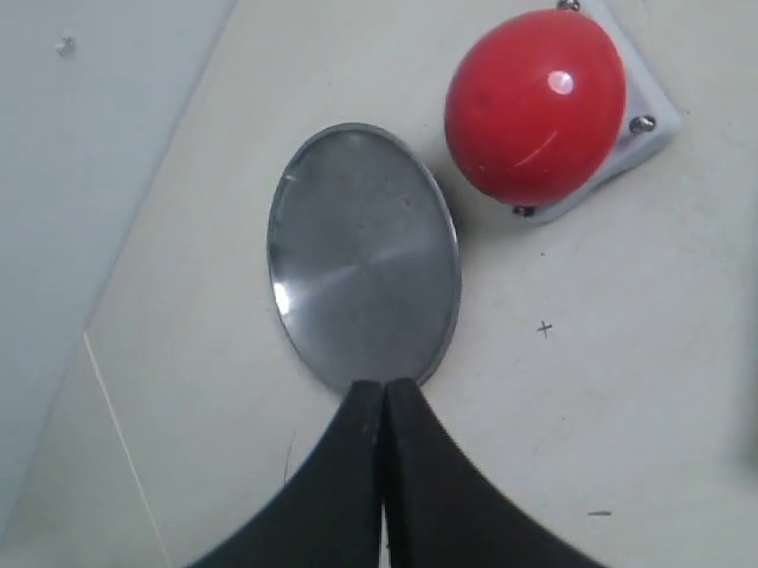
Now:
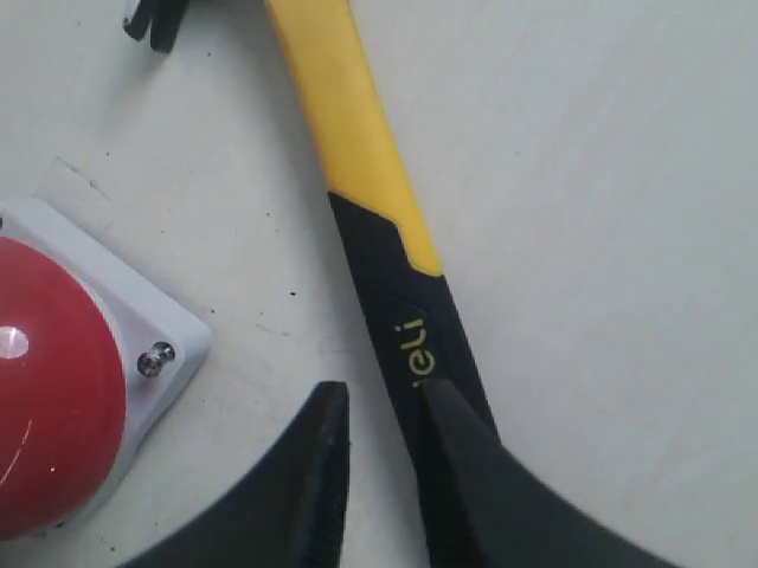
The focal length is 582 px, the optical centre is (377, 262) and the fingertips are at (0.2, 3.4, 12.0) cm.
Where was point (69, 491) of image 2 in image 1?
[548, 189]
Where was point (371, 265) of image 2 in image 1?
out of view
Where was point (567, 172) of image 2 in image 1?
out of view
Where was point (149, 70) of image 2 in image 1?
out of view
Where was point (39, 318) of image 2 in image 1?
[584, 73]
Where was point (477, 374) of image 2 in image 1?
out of view
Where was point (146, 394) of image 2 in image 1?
[624, 147]
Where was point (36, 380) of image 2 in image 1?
[567, 110]
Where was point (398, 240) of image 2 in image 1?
out of view
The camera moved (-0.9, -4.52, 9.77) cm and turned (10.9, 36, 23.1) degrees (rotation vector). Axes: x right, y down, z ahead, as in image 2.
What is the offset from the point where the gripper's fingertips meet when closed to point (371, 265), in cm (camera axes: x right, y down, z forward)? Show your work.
In image 1: out of view, so can't triangulate
Depth ~ 17.9 cm
Right of the camera = (x - centre x) * depth / focal length = (371 - 377) * 17.9 / 582 = -0.2 cm
Down from the camera = (y - centre y) * depth / focal length = (265 - 262) * 17.9 / 582 = 0.1 cm
From the fingertips = (right, down, depth) - fingertips = (-0.2, 0.1, 17.9) - (0.2, 3.4, 12.0) = (-0.4, -3.3, 5.9) cm
Between the fingers? no
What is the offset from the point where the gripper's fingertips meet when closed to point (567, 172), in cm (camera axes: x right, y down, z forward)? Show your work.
In image 1: out of view, so can't triangulate
Depth ~ 19.3 cm
Right of the camera = (x - centre x) * depth / focal length = (567 - 377) * 19.3 / 582 = 6.3 cm
Down from the camera = (y - centre y) * depth / focal length = (172 - 262) * 19.3 / 582 = -3.0 cm
From the fingertips = (right, down, depth) - fingertips = (6.3, -3.0, 19.3) - (0.2, 3.4, 12.0) = (6.1, -6.4, 7.3) cm
Between the fingers? no
